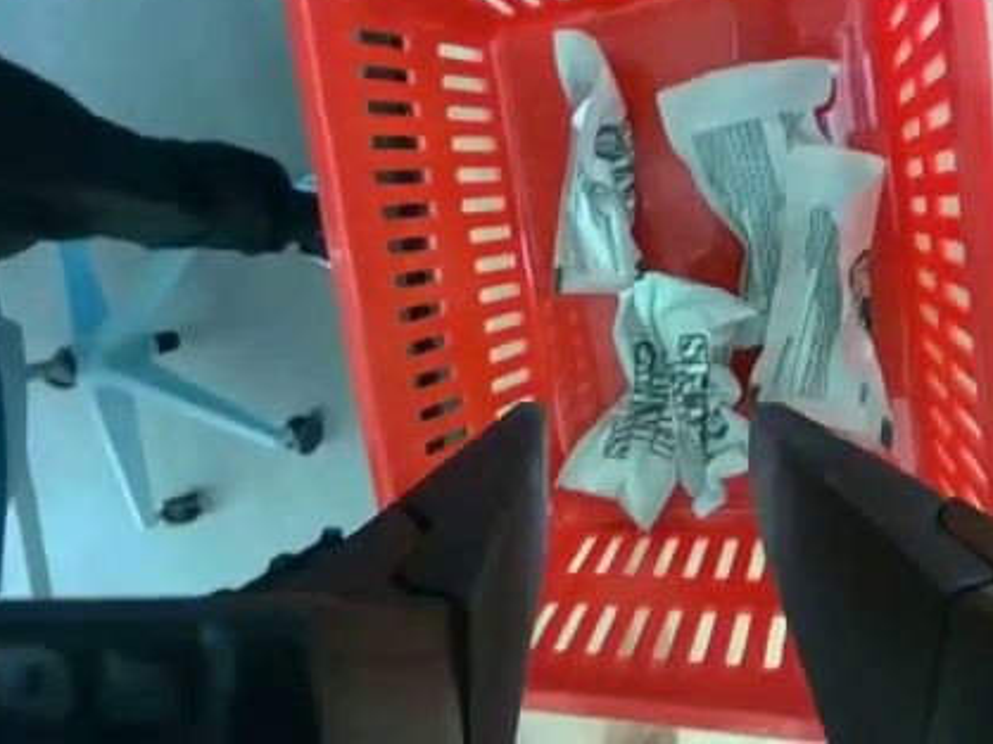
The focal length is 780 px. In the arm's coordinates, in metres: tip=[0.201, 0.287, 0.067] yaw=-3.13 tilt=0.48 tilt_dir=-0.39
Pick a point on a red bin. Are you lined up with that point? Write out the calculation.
Red bin: at (369, 248)
Going straight down, the gripper lands at: (763, 355)
Offset right in the image ≈ -0.068 m
Offset up in the image ≈ 0.023 m
Image right, in the arm's axes = (cos(yaw), sin(yaw)) = (cos(-3.13), sin(-3.13)) = (-1.000, -0.012)
Image up, in the arm's axes = (-sin(yaw), cos(yaw)) = (0.012, -1.000)
Move = offset right · image right + offset up · image up = -0.068 · (-1.000, -0.012) + 0.023 · (0.012, -1.000) = (0.068, -0.022) m
New position = tip + move = (0.201, 0.287) + (0.068, -0.022) = (0.269, 0.265) m
Distance to move = √(0.068² + (-0.022)²) = 0.071 m
Lined up (within 0.02 m)? 0.071 ≥ 0.02, so no
